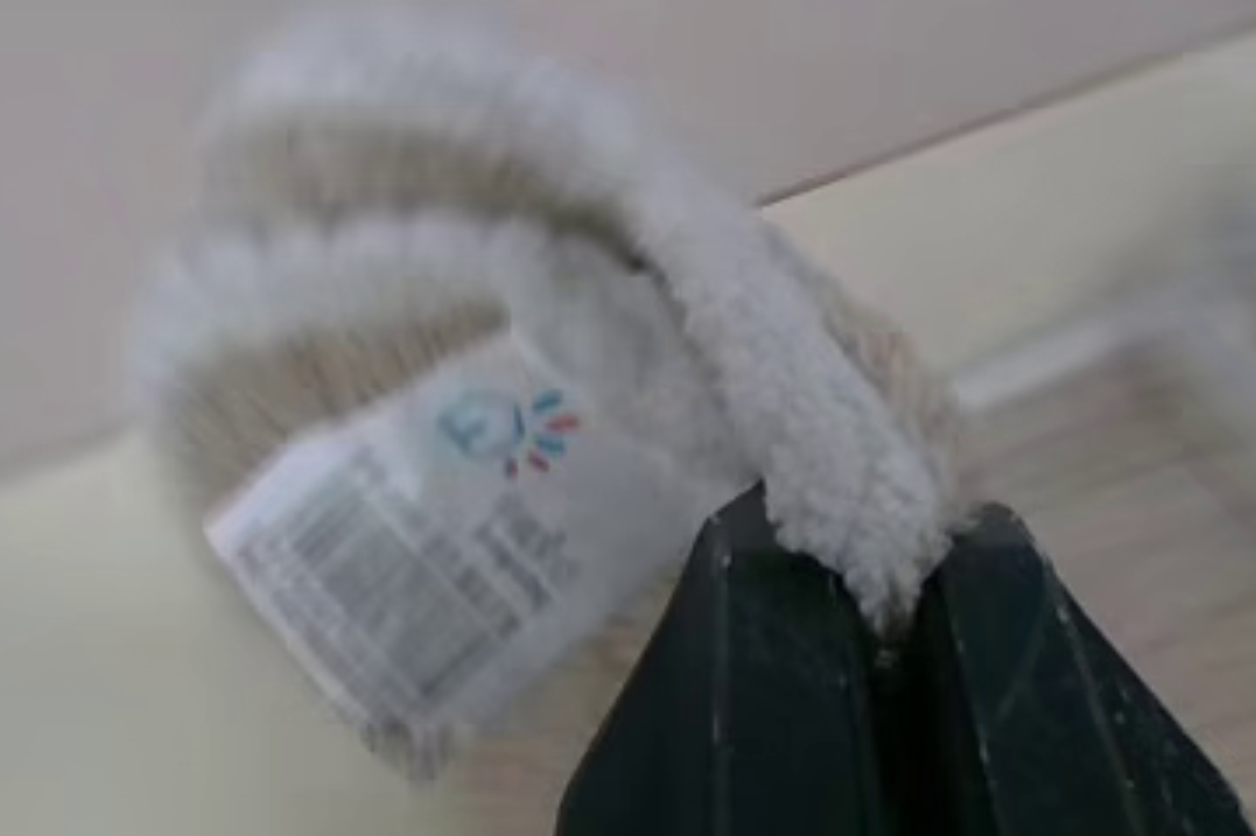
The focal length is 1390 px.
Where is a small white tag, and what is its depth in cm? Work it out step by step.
Position in the image: (428, 543)
Endpoints: (356, 414), (560, 655)
Span in the image = sqrt((560 - 356)^2 + (655 - 414)^2) = 316 px
Actual span: about 2.7 cm
Distance = focal length * actual span / span in the image = 1390 * 2.7 / 316 = 11.9 cm
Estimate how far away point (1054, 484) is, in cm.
20.1
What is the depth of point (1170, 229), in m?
0.233
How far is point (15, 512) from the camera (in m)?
0.210
